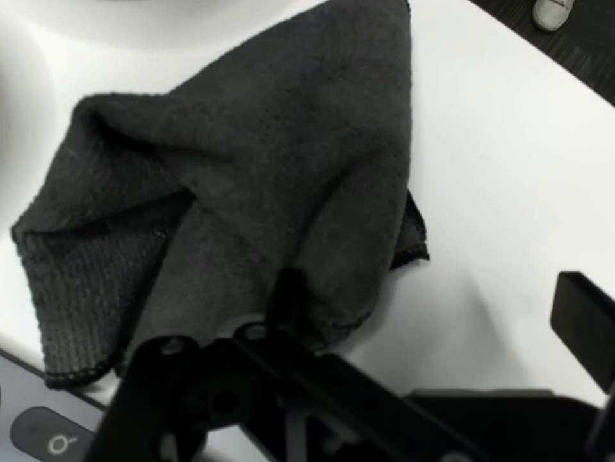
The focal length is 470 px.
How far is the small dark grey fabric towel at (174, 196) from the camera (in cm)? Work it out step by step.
Actual size ≈ 13.7 cm
Opposite edges: (17, 220), (409, 162)
Size in the image = √((409 - 17)² + (220 - 162)²) = 396 px
Depth = focal length × actual size / size in the image = 470 × 13.7 / 396 = 16.3 cm
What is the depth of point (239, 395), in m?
0.12
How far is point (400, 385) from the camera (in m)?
0.18
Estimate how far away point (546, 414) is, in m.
0.09
